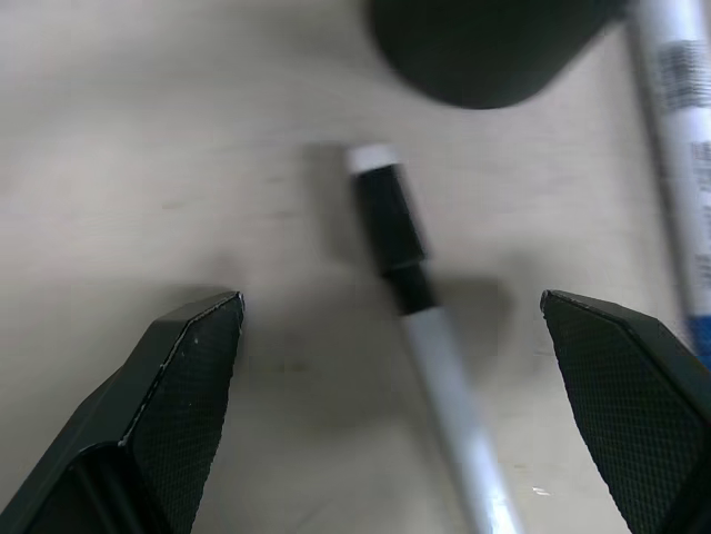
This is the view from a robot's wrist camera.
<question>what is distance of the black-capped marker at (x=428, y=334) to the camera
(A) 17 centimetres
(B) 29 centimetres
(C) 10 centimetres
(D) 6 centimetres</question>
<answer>C</answer>
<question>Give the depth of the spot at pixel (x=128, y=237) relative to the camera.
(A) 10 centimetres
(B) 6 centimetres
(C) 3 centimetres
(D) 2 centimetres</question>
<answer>A</answer>
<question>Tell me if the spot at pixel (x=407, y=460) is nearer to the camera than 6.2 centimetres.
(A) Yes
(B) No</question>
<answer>B</answer>
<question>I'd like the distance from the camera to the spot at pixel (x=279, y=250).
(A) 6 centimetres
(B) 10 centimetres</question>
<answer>B</answer>
